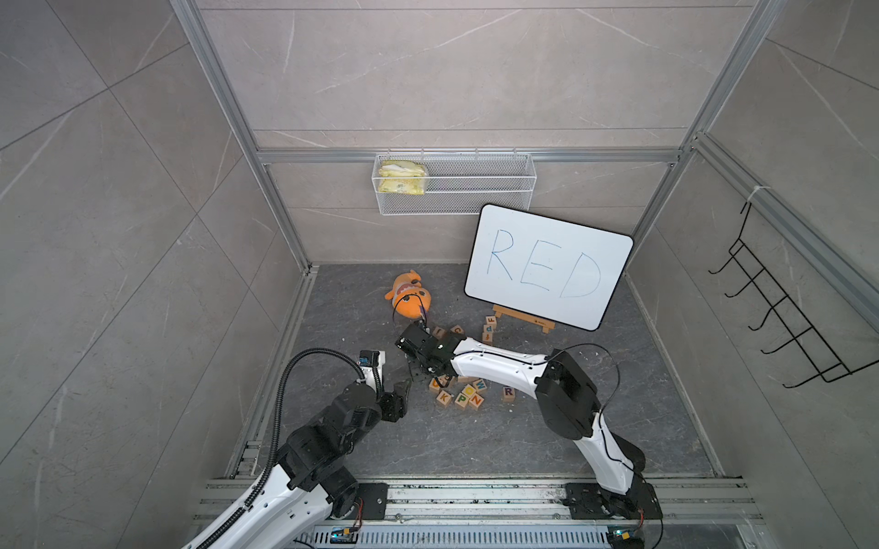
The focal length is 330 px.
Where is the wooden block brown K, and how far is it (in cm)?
(444, 397), 88.1 cm
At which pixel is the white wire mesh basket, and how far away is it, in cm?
(422, 182), 89.4 cm
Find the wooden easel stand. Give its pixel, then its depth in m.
(546, 325), 1.010 m
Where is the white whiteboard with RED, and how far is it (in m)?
(521, 261), 0.973 m
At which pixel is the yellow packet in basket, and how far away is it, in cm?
(406, 178), 89.4 cm
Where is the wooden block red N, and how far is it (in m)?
(476, 400), 0.875 m
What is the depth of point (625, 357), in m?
0.99
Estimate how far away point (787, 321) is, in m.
0.68
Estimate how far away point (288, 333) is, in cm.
108.1
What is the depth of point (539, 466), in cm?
80.1
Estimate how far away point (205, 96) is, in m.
0.79
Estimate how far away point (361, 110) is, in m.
0.86
